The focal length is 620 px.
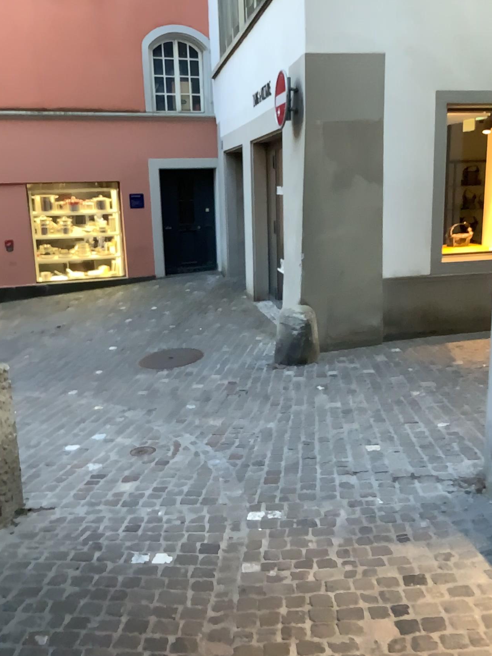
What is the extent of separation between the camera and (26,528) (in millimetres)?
3105

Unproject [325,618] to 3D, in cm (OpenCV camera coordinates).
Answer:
(29, 106, 229)

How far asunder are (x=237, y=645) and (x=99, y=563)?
84 centimetres

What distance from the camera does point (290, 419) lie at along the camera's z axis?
4688 millimetres

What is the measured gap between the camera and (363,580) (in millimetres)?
2542

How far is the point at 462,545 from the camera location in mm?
2765

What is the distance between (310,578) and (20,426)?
294 centimetres

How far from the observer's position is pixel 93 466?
397cm

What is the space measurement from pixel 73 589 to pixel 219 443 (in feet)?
6.21

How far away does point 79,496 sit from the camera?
3.52 m

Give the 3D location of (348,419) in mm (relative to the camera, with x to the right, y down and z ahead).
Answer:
(754, 678, 4599)

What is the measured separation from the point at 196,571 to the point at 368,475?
1351 millimetres

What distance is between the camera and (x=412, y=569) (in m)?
2.60

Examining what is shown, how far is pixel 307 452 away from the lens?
4.07m

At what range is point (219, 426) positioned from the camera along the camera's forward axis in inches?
183

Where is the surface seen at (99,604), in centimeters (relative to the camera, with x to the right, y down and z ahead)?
(-56, 105, 241)
